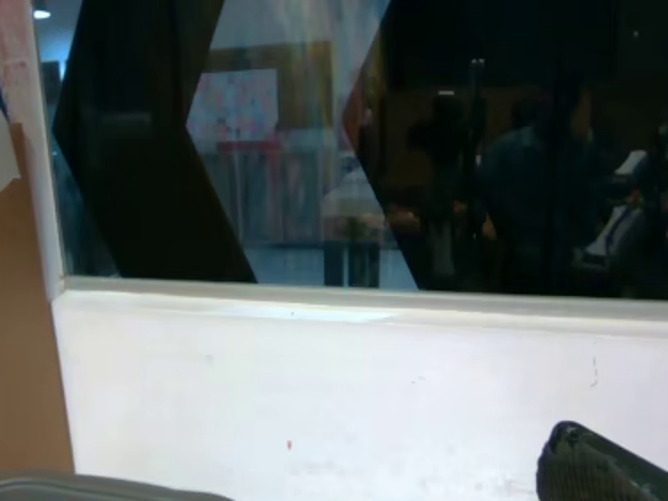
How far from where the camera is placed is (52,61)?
76.5cm

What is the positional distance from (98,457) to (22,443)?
0.132 metres

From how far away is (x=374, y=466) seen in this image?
756mm

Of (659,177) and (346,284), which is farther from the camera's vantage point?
(346,284)

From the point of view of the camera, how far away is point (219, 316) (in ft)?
2.467

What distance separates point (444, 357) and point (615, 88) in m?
0.347

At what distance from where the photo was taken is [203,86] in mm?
737

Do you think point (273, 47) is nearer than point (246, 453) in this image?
Yes

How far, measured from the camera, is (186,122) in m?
0.752

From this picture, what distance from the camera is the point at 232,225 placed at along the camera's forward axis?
772 mm

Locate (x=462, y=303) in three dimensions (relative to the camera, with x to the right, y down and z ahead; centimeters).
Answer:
(15.1, 6.4, 72.0)

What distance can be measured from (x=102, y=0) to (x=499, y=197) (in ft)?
1.858

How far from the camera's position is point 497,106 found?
0.679m

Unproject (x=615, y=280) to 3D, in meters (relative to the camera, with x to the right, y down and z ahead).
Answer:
(0.314, 0.034, 0.697)

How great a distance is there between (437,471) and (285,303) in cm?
28.0

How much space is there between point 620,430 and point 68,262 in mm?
750

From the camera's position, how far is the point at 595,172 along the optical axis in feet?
2.217

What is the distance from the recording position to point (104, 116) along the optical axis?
2.529ft

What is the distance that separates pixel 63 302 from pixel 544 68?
689 mm

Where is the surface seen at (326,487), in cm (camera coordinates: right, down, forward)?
(-1.1, 31.7, 77.8)

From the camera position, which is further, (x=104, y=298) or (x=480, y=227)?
(x=104, y=298)
